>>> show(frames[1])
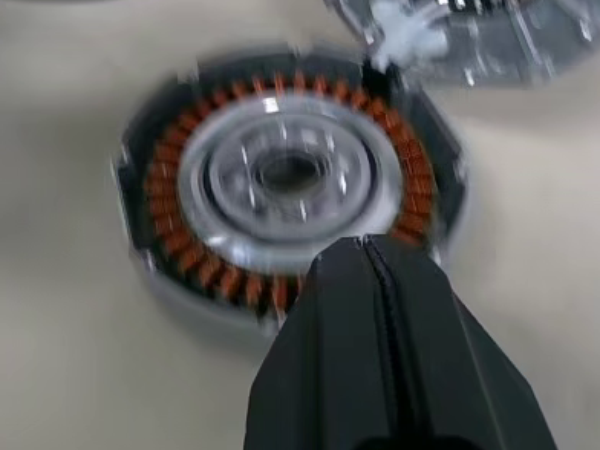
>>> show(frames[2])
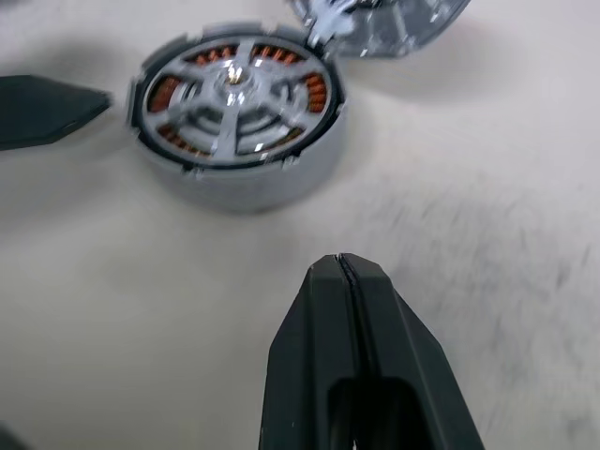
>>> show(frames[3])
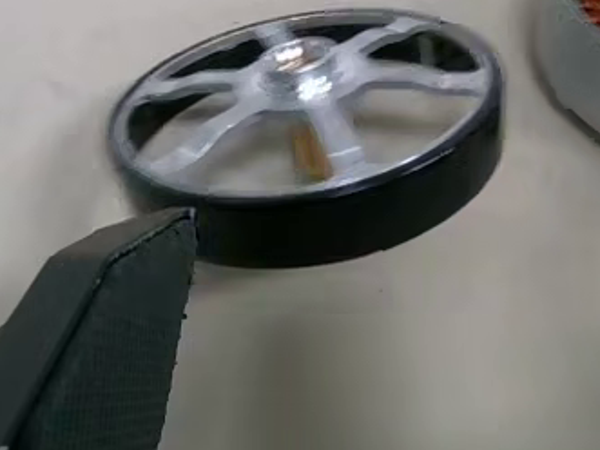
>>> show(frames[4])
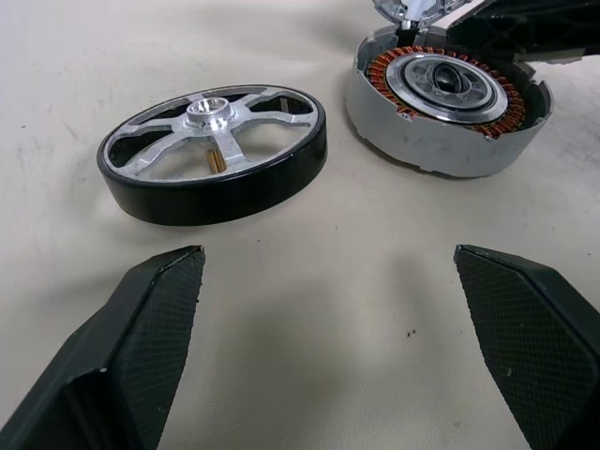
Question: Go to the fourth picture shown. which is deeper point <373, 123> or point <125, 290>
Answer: point <373, 123>

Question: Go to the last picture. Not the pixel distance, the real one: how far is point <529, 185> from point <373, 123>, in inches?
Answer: 3.1 in

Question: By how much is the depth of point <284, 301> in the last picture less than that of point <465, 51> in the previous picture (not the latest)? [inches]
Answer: 1.3 in

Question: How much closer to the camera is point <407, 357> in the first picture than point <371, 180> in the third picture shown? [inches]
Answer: 2.1 in

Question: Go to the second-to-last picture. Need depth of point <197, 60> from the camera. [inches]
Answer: 6.7 in

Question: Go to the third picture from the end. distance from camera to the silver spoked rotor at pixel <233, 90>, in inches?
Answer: 6.4 in

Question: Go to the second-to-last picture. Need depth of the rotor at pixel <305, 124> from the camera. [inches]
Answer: 5.5 in

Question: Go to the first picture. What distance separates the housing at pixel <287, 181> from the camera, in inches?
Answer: 6.5 in

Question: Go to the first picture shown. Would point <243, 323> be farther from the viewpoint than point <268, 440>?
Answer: yes

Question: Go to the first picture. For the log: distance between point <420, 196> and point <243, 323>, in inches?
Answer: 2.3 in

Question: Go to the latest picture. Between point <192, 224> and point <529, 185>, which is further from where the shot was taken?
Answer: point <529, 185>

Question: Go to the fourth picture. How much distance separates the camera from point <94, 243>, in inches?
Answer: 5.1 in

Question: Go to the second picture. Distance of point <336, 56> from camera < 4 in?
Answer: no

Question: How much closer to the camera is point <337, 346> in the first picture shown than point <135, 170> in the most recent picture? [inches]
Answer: 1.9 in

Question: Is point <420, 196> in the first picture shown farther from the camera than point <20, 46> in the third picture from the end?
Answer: no

